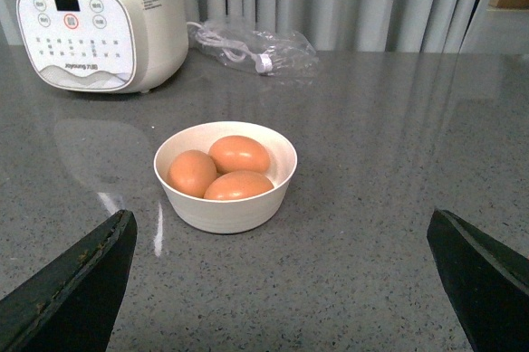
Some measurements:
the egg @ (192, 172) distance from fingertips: 20.2 centimeters.
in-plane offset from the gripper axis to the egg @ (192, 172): 5.2 centimeters to the left, then 10.1 centimeters down.
